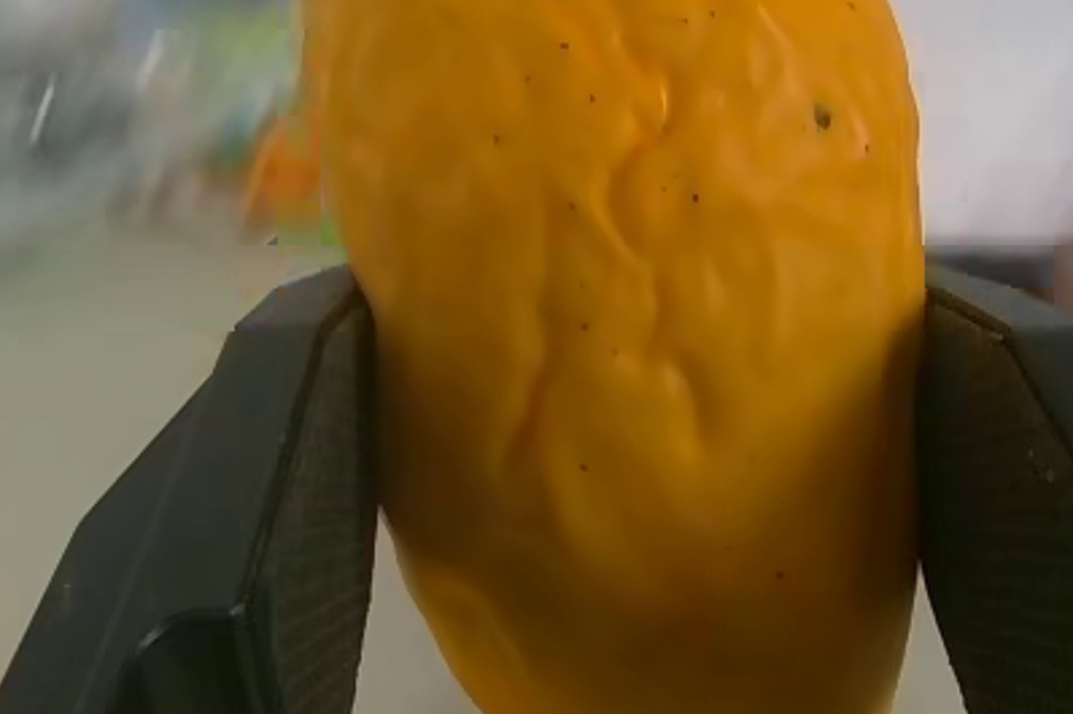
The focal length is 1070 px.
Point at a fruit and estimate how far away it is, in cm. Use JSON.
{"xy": [618, 206], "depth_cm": 7.4}
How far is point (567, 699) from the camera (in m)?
0.080
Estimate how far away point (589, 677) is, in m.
0.079
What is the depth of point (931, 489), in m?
0.083
